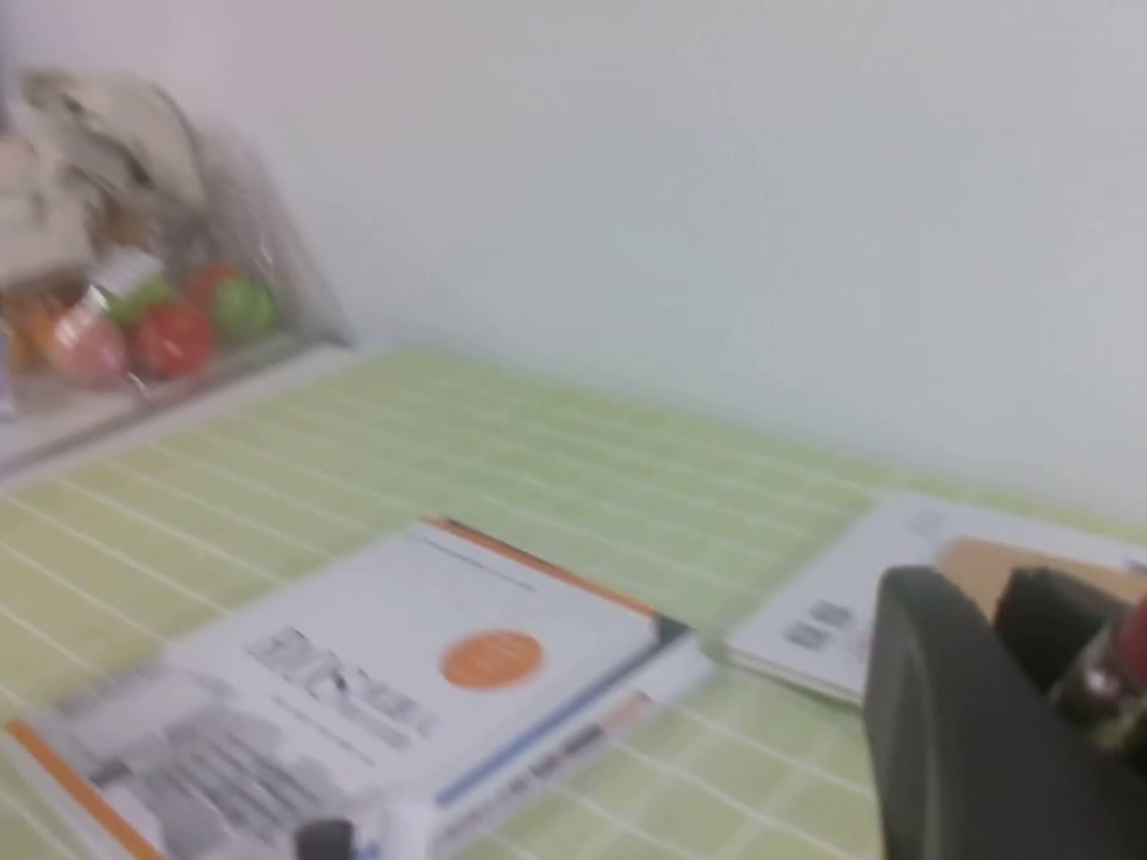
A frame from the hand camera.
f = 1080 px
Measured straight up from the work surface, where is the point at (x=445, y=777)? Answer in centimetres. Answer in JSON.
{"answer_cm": 3.0}
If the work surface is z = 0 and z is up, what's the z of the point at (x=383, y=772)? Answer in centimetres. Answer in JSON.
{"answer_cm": 3.6}
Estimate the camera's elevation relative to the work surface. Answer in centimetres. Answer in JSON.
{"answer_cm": 34.8}
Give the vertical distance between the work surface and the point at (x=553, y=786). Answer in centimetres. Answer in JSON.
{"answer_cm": 0.0}
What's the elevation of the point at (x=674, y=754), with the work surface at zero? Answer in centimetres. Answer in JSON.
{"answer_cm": 0.0}
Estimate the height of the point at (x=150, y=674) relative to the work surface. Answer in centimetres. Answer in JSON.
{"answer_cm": 3.8}
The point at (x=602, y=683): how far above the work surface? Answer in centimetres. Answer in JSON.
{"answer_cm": 2.0}
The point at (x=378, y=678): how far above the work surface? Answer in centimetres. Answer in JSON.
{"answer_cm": 3.6}
